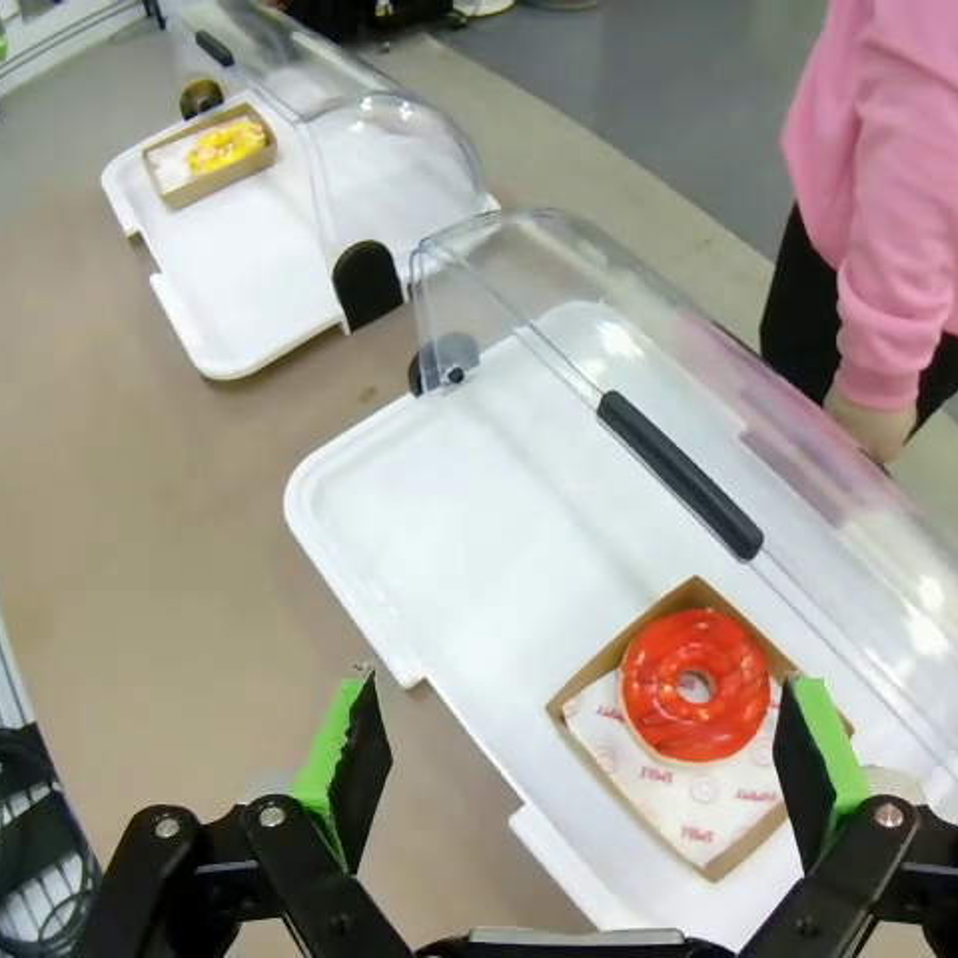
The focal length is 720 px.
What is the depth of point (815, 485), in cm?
31.2
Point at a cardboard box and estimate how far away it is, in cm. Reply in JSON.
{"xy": [198, 188], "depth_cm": 65.6}
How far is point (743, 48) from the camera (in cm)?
256.5
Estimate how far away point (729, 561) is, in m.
0.487
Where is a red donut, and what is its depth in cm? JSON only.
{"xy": [695, 639], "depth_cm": 42.1}
